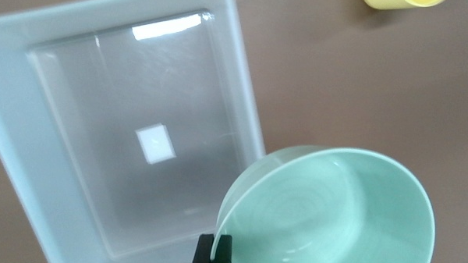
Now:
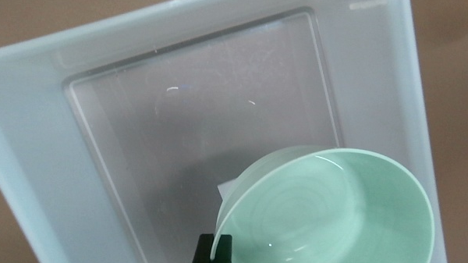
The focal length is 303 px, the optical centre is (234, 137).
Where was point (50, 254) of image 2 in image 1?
[5, 147]
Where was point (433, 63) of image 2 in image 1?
[299, 55]
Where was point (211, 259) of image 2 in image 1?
on the gripper
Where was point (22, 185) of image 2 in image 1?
out of view
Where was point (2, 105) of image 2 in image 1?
out of view
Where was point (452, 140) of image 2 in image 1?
[315, 113]
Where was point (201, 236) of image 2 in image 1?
on the gripper
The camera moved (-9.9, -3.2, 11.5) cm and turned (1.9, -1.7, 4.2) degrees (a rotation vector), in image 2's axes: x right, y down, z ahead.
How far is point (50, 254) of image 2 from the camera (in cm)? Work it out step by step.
Same point in image 1: (5, 147)
Lens distortion: small
Corrected for the turn = (5, 147) rotated by (-1.9, 1.7, -4.2) degrees = (20, 173)
Shift in y = 173 - 254 = -81 px
Pixels from centre = 173 - 137 = 36 px
Depth = (focal length * move down - pixels from centre * move ahead) / shift = (303 * (-3.2) - 36 * 11.5) / (-81) = (-969.6 - 414) / (-81) = -1383.6 / (-81) = 17.1 cm
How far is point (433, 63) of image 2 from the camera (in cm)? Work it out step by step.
Same point in image 1: (299, 55)
Lens distortion: small
Corrected for the turn = (299, 55) rotated by (-1.9, 1.7, -4.2) degrees = (302, 60)
Shift in x = 302 - 433 = -131 px
Pixels from centre = 302 - 234 = 68 px
Depth = (focal length * move right - pixels from centre * move ahead) / shift = (303 * (-9.9) - 68 * 11.5) / (-131) = (-2999.7 - 782) / (-131) = -3781.7 / (-131) = 28.9 cm
